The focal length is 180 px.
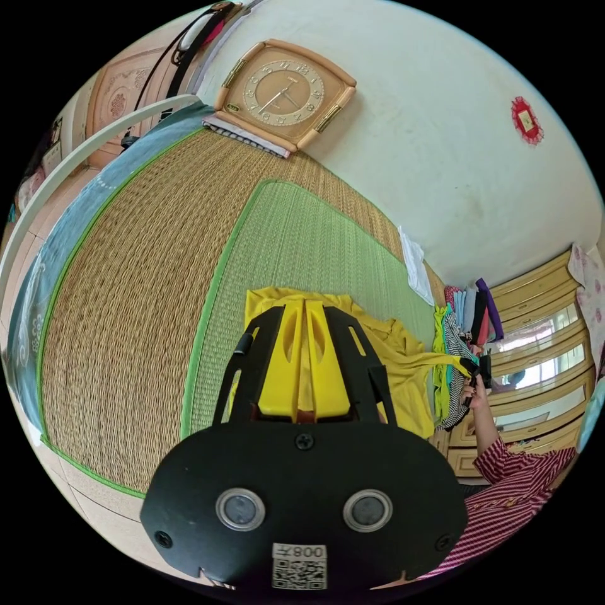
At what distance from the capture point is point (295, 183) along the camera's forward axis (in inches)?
22.31

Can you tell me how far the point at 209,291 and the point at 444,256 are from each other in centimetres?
170.7

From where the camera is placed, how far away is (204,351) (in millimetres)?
272

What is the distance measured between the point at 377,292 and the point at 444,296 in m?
1.340

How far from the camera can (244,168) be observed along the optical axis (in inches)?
17.64

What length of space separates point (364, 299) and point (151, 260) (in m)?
0.599

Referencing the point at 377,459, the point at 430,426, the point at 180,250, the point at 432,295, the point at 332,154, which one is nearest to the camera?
the point at 377,459

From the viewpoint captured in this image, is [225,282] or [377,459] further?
[225,282]

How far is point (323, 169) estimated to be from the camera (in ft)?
2.399

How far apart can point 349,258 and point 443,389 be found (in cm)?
95.6

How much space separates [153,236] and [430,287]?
157.8 centimetres

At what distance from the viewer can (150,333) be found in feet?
0.741

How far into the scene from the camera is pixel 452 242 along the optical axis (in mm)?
1061

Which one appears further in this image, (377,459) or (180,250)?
(180,250)

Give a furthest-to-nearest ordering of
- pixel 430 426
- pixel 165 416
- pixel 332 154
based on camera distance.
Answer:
1. pixel 332 154
2. pixel 430 426
3. pixel 165 416

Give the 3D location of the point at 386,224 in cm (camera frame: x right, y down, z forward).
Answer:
(49.5, -51.2, 94.9)

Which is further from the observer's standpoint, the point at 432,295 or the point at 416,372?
the point at 432,295

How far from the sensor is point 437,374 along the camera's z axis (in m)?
0.799

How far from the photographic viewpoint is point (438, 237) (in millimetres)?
1059

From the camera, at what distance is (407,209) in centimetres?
91.1

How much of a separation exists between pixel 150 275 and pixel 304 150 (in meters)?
0.879

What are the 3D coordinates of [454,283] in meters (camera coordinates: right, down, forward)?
(1.622, -0.259, 1.511)

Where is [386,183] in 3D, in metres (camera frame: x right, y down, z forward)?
(0.448, -0.692, 0.785)
